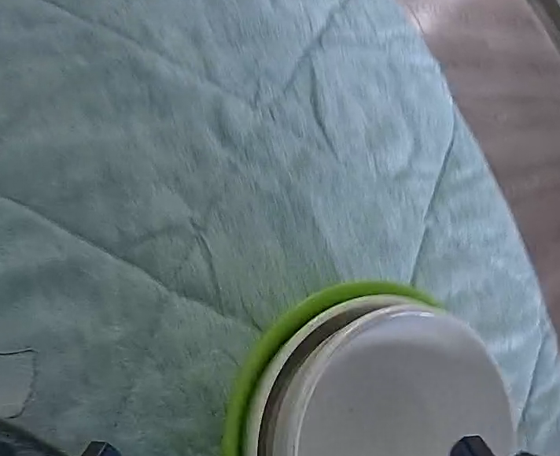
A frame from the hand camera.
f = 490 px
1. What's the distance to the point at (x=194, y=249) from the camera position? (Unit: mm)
211 millimetres
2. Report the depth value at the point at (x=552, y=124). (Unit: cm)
128.6 centimetres
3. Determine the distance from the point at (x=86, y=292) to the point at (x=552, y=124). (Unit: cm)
146.8 centimetres
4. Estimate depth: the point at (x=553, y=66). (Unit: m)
1.417 metres
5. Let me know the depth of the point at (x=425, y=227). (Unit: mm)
265 millimetres
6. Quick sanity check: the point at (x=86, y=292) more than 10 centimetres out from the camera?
yes
